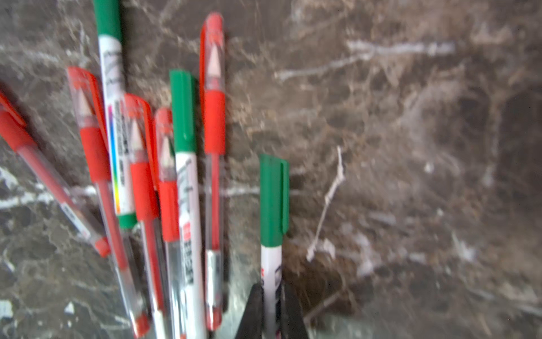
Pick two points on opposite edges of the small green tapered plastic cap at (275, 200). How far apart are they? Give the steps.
Physical span: about 1.4 cm
Edge pixels: (260, 200), (288, 200)
Span in pixels = 288 - 260 = 28 px
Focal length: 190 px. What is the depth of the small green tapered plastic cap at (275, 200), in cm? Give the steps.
Distance from the camera = focal length * physical span / span in pixels = 190 * 1.4 / 28 = 9.5 cm
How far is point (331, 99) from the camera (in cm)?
9.5
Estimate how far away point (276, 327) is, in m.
0.082
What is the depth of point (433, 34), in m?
0.088
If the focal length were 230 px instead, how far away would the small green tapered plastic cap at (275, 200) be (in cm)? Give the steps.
Distance from the camera = focal length * physical span / span in pixels = 230 * 1.4 / 28 = 11.5 cm
